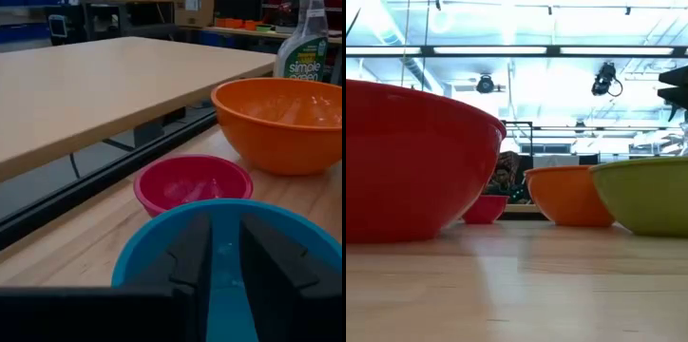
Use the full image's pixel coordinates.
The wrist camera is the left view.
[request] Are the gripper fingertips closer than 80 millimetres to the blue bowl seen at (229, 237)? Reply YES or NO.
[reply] NO
